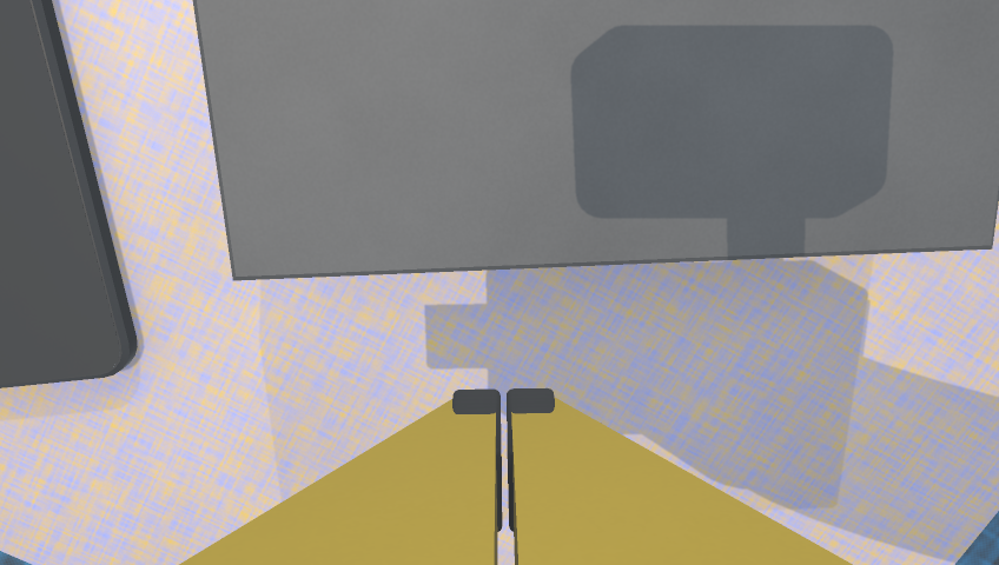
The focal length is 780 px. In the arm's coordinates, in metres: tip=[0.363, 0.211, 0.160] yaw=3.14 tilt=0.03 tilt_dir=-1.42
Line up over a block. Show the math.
Block: at (597, 131)
Going straight down, the gripper lands at: (502, 257)
Error right in the picture ≈ 0.020 m
Error up in the picture ≈ 0.039 m
Picture right, in the arm's axes = (cos(yaw), sin(yaw)) = (cos(3.14), sin(3.14)) = (-1.000, 0.002)
Picture up, in the arm's axes = (-sin(yaw), cos(yaw)) = (-0.002, -1.000)
Move = error right × picture right + error up × picture up = 0.020 × (-1.000, 0.002) + 0.039 × (-0.002, -1.000) = (-0.020, -0.039) m
Goal = tip + move = (0.363, 0.211) + (-0.020, -0.039) = (0.343, 0.172) m
Length of the move = √((-0.020)² + (-0.039)²) = 0.044 m
Lined up before moving (within 0.02 m)? 0.044 ≥ 0.02, so no
